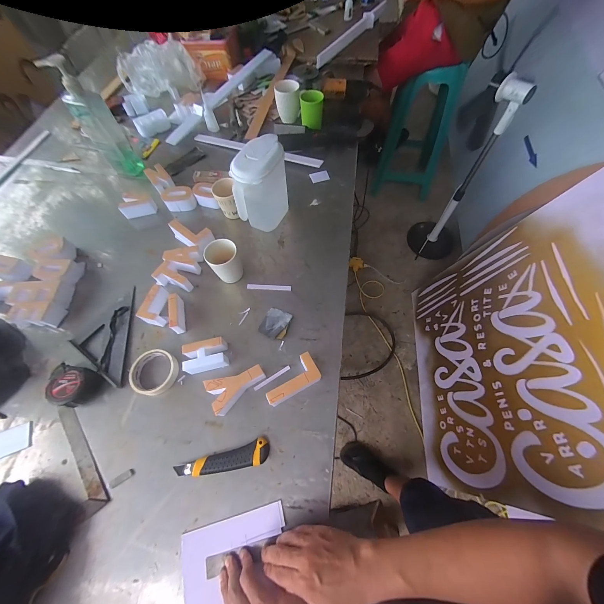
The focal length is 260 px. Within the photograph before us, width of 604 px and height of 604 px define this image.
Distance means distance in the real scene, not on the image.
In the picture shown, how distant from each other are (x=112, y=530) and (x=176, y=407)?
21.3cm

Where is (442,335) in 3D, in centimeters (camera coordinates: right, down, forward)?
(62.3, 14.6, 114.6)

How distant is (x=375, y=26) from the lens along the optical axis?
1.231 meters

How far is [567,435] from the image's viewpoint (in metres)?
0.674

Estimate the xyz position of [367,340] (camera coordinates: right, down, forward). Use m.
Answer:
(0.340, 0.198, 1.351)

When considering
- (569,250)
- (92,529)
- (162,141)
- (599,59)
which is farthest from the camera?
(599,59)

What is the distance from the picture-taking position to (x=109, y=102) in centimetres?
103.5

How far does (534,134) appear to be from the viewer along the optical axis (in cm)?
125.5

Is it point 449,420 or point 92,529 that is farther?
point 449,420

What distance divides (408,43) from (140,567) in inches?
74.94

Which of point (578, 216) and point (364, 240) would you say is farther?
point (364, 240)

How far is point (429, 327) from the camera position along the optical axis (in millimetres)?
1238

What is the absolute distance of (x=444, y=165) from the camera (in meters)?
1.587

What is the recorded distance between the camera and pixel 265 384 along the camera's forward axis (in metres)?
0.537

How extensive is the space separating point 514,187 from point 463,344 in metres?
0.858

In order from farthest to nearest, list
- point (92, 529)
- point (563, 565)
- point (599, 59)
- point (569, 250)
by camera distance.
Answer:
point (599, 59) > point (569, 250) > point (92, 529) > point (563, 565)

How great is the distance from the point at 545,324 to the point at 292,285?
772mm

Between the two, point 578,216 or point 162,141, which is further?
point 162,141

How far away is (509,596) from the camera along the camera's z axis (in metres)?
0.266

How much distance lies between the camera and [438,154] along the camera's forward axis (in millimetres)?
1541

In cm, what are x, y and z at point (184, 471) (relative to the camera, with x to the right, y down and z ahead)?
(-21.1, 30.6, 47.2)

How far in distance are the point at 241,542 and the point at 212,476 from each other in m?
0.111

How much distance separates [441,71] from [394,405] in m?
1.605
